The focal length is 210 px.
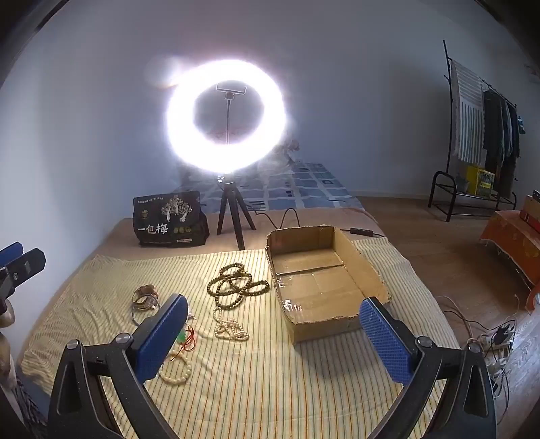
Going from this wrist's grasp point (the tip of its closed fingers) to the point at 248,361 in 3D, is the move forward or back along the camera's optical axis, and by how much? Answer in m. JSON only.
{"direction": "forward", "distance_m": 0.136}

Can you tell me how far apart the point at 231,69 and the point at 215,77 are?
0.129 feet

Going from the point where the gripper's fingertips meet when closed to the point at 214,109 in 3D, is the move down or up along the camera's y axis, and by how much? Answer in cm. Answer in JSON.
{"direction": "up", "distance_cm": 33.6}

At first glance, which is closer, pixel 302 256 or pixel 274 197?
pixel 302 256

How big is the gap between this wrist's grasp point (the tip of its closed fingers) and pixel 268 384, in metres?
0.197

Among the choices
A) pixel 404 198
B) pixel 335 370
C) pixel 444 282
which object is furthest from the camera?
pixel 404 198

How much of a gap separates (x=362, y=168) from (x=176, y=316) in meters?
1.957

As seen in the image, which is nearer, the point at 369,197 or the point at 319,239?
the point at 319,239

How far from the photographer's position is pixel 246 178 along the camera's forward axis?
124.7cm

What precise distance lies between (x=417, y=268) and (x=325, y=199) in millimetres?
633

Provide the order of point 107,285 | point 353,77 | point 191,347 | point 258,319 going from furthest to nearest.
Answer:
point 353,77 → point 107,285 → point 258,319 → point 191,347

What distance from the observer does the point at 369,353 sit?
25.5cm

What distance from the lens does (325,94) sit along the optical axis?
1.413 m

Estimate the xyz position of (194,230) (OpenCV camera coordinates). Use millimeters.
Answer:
(-214, -11, 545)

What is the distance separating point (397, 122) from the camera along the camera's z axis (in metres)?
1.453

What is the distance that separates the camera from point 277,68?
4.323 feet

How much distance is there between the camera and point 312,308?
0.344 m

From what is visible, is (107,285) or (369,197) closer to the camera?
(107,285)

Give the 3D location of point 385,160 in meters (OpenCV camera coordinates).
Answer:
(1.068, -0.695, 1.654)

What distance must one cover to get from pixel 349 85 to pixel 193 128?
1.613 metres

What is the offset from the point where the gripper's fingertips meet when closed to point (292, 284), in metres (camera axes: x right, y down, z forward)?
(0.040, 0.062, 0.274)

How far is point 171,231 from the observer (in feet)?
1.778

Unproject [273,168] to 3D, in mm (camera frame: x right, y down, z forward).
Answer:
(13, -417, 1272)

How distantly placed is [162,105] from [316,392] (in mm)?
1398

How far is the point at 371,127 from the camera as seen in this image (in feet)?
4.987

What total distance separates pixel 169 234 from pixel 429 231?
1.587 metres

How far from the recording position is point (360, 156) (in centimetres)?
166.0
